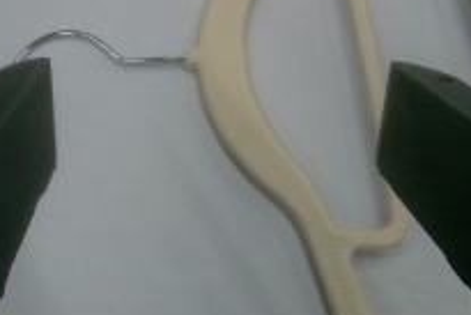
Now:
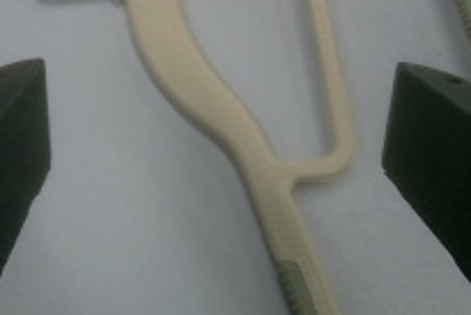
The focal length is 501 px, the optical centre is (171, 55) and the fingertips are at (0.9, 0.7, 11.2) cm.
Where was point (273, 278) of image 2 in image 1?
out of view
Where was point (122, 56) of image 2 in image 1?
[194, 123]
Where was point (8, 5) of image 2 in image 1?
[86, 66]
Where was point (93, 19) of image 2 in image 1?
[166, 86]
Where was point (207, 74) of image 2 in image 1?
[274, 145]
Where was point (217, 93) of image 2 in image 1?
[282, 163]
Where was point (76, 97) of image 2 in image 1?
[151, 159]
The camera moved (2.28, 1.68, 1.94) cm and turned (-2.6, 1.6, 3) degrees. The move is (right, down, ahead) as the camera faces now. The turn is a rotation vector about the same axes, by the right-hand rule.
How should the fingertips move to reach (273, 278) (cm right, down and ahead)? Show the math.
Match in image 1: out of view, so can't triangulate
Depth by eye ≈ 14.7 cm
Right of the camera = (x - centre x) · depth / focal length = (273 - 171) · 14.7 / 501 = 3.0 cm
Down from the camera = (y - centre y) · depth / focal length = (278 - 55) · 14.7 / 501 = 6.5 cm
From the fingertips = (right, down, depth) - fingertips = (3.0, 6.5, 14.7) - (0.9, 0.7, 11.2) = (2.1, 5.8, 3.5) cm
Would closing now pinch that exact spot? no
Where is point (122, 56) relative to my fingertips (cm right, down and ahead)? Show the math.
Match in image 1: (194, 123)
Lens distortion: small
Without the rotation = (194, 123) rotated by (2.6, -1.6, -3) degrees = (183, 99)
Shift in x = 183 - 122 = 61 px
Pixels from centre = 183 - 171 = 12 px
Depth = (focal length · move right - pixels from centre · move ahead) / shift = (501 · 2.28 - 12 · 1.94) / 61 = (1142.28 - 23.28) / 61 = 1119 / 61 = 18.3 cm
Right of the camera = (x - centre x) · depth / focal length = (122 - 171) · 18.3 / 501 = -1.8 cm
Down from the camera = (y - centre y) · depth / focal length = (56 - 55) · 18.3 / 501 = 0.0 cm
From the fingertips = (right, down, depth) - fingertips = (-1.8, 0.0, 18.3) - (0.9, 0.7, 11.2) = (-2.7, -0.7, 7.1) cm
Would closing now pinch that exact spot? no
